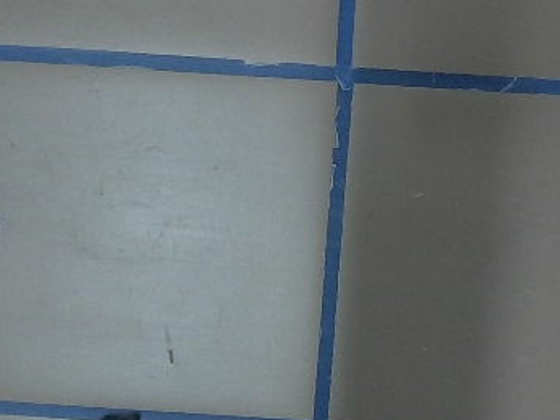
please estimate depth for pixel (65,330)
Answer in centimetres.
51.1
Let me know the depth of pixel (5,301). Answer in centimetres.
50.8
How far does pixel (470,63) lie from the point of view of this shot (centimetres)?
45.8
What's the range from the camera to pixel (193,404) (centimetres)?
51.8
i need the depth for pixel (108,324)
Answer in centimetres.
50.8
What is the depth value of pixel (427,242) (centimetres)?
48.5
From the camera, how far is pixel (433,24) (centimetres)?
45.3
